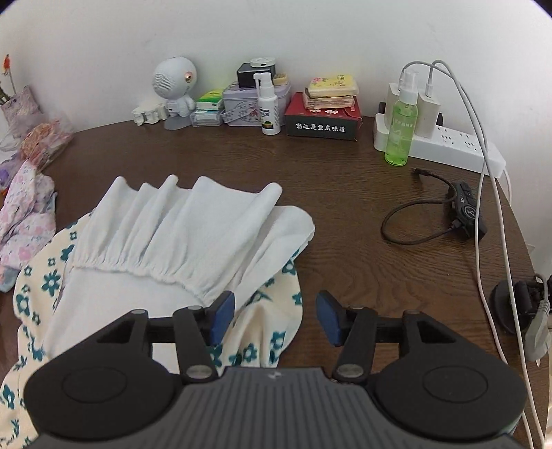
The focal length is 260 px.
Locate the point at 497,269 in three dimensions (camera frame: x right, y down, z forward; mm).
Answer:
(229, 36, 193)

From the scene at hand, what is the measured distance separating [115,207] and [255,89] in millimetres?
259

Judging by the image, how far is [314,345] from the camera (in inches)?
7.09

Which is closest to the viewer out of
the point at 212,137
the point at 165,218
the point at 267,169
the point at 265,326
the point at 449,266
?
the point at 265,326

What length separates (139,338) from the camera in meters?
0.07

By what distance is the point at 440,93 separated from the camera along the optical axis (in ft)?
1.03

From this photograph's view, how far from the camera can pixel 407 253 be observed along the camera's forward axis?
0.727 feet

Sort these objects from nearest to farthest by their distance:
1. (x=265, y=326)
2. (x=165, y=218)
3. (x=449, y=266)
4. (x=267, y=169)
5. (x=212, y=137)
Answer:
(x=265, y=326) → (x=449, y=266) → (x=165, y=218) → (x=267, y=169) → (x=212, y=137)

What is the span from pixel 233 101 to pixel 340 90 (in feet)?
0.54

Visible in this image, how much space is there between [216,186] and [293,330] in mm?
175

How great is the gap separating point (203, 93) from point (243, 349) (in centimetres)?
46.1

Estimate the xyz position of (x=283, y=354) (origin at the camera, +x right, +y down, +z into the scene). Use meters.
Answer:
(0.005, 0.089, 0.178)

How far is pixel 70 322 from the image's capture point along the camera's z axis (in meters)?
0.19

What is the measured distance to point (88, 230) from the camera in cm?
24.1

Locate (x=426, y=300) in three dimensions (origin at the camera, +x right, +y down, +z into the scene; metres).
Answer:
(0.129, 0.057, 0.191)

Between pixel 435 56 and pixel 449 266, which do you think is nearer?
pixel 449 266

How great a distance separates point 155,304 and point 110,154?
36.1 centimetres

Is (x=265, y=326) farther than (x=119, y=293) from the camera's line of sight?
No

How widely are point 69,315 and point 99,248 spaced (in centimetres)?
8.4

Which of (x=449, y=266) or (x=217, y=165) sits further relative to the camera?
(x=217, y=165)

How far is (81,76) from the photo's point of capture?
421 mm

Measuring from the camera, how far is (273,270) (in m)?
0.19

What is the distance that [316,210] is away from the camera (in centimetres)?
26.4
